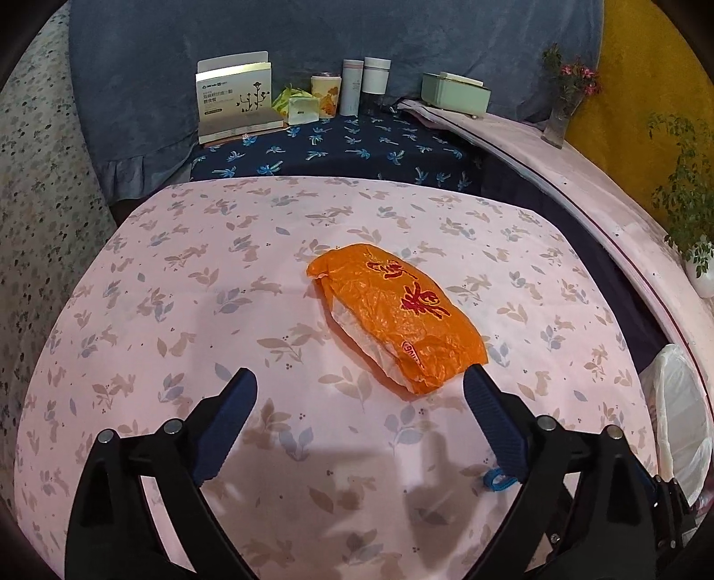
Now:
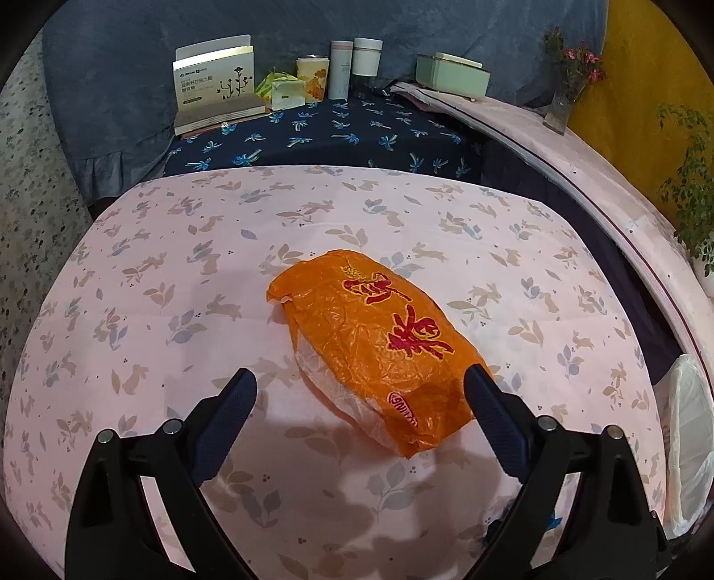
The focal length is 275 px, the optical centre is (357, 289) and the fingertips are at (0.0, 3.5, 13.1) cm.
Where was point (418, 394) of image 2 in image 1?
[424, 344]
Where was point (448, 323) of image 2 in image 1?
[446, 297]
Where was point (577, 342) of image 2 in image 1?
[559, 324]
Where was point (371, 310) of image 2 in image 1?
[388, 282]
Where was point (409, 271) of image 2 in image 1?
[415, 262]
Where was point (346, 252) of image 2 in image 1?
[366, 245]
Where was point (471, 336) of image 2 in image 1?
[465, 311]
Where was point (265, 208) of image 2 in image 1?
[295, 211]
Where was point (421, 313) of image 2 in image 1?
[425, 288]
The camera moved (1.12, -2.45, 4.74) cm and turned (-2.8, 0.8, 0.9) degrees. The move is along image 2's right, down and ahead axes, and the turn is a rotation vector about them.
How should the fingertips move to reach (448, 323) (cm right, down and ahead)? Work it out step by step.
In image 1: (446, 297)
Lens distortion: small
Corrected for the turn = (446, 297) rotated by (2.8, -0.8, -0.9) degrees = (442, 282)
Shift in y = 282 − 323 = -41 px
Pixels from centre = 282 − 289 = -7 px
Depth = (focal length × move down − pixels from centre × move ahead) / shift = (275 × (-2.45) − (-7) × 4.74) / (-41) = (-673.75 − (-33.18)) / (-41) = -640.57 / (-41) = 15.6 cm
Right of the camera ≈ 5.4 cm
Down from the camera ≈ 2.0 cm
Offset = (right, down, depth) − fingertips = (5.4, 2.0, 15.6) − (0.0, 3.5, 13.1) = (5.4, -1.5, 2.5) cm
Between the fingers? no
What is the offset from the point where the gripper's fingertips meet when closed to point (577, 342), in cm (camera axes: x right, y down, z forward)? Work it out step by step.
In image 1: (559, 324)
Lens distortion: too large to triangulate
Depth by eye ≈ 17.7 cm
Right of the camera ≈ 18.9 cm
Down from the camera ≈ 4.5 cm
Offset = (right, down, depth) − fingertips = (18.9, 4.5, 17.7) − (0.0, 3.5, 13.1) = (18.9, 1.0, 4.6) cm
Between the fingers? no
